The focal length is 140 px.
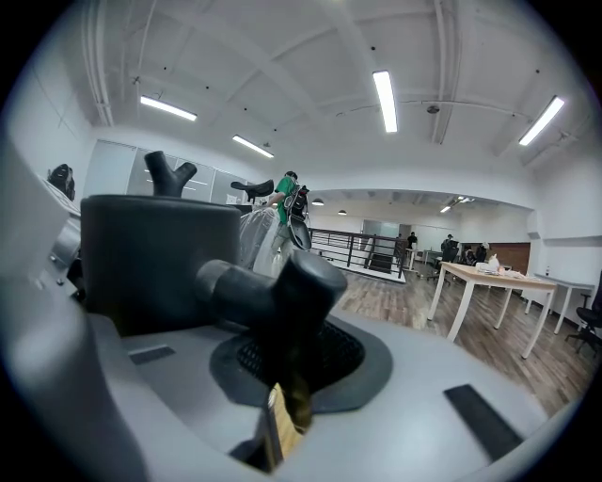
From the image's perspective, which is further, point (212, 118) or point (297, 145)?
point (297, 145)

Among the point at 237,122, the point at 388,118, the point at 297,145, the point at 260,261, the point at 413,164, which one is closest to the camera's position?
the point at 260,261

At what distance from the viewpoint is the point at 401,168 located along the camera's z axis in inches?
108.67

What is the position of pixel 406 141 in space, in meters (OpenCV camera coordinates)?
(2.476, -2.310, 2.581)

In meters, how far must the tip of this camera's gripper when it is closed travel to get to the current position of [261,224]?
0.777

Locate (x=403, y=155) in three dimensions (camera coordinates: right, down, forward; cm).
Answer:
(238.0, -194.8, 268.6)

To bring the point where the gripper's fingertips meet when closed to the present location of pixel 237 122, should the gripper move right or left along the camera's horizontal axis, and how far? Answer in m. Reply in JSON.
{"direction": "left", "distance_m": 1.777}

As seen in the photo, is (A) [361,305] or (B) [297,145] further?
(B) [297,145]

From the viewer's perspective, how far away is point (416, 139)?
2.431 m

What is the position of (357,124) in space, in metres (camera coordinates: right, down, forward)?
(1.282, -2.664, 2.713)

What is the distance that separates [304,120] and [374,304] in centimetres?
411.8

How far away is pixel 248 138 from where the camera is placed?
3762mm

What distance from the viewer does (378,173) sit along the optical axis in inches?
121.07

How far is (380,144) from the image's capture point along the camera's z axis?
2.967 meters

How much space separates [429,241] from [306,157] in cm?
510.1

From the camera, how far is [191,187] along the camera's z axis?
3130mm

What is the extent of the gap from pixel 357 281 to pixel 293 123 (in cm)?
407.1

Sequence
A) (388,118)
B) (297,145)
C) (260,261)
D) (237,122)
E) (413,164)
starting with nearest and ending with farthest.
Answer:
(260,261) → (388,118) → (413,164) → (237,122) → (297,145)

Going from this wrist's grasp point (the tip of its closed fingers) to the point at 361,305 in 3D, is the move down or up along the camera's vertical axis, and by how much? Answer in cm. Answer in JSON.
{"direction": "down", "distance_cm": 81.4}

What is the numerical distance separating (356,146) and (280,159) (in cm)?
274.9

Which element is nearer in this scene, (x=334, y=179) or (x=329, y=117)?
(x=329, y=117)

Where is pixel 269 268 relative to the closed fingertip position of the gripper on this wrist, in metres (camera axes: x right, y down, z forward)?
(-0.204, 0.138, 0.760)

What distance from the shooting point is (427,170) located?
2404 millimetres

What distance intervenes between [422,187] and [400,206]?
88.13 inches

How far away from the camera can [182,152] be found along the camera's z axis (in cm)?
272.7

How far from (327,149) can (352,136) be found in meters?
0.847

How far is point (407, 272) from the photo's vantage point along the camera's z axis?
3611mm
